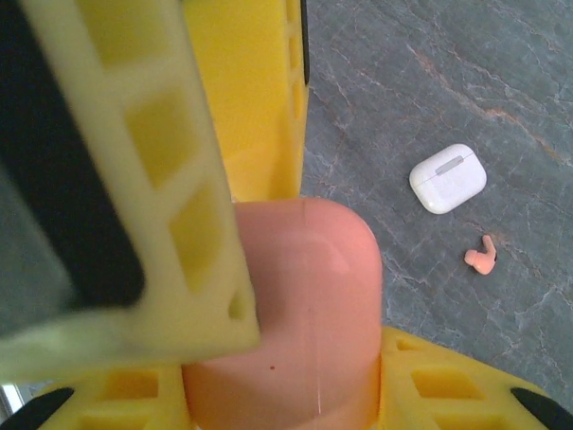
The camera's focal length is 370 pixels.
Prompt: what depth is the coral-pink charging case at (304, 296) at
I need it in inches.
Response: 2.6 in.

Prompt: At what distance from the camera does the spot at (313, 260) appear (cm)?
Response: 6.7 cm.

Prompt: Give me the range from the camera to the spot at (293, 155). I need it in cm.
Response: 9.5 cm.

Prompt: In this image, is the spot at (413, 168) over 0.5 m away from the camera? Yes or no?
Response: No.

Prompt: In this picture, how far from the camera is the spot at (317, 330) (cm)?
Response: 6.8 cm.

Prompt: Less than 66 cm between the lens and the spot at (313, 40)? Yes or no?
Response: Yes.

